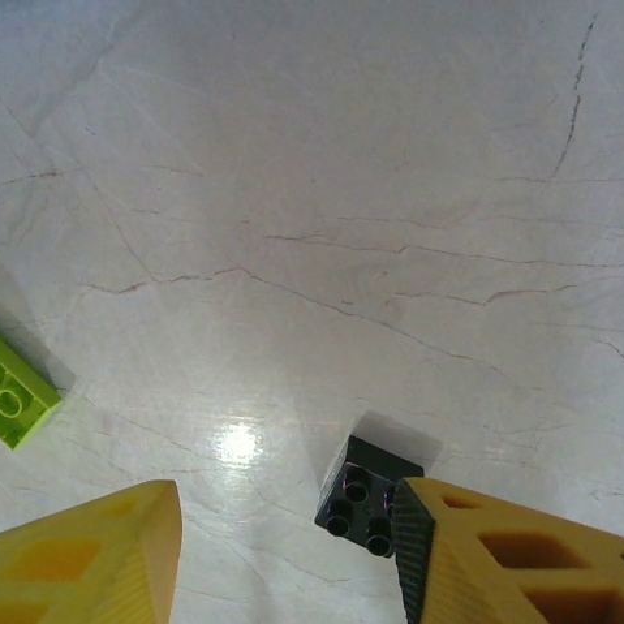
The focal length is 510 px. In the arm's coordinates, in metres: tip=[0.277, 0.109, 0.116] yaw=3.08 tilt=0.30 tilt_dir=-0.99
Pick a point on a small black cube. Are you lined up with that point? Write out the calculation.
Small black cube: at (368, 493)
Where the gripper would land: (336, 348)
Gap right in the picture ≈ 0.013 m
Gap up in the picture ≈ -0.048 m
Picture right, in the arm's axes = (cos(yaw), sin(yaw)) = (cos(3.08), sin(3.08)) = (-0.998, 0.062)
Picture up, in the arm's axes = (-sin(yaw), cos(yaw)) = (-0.062, -0.998)
Move = gap right * picture right + gap up * picture up = 0.013 * (-0.998, 0.062) + (-0.048) * (-0.062, -0.998) = (-0.010, 0.049) m
New position = tip + move = (0.277, 0.109) + (-0.010, 0.049) = (0.267, 0.158) m
Length of the move = sqrt((-0.010)^2 + 0.049^2) = 0.050 m
Lined up (within 0.02 m)? 0.050 >= 0.02, so no
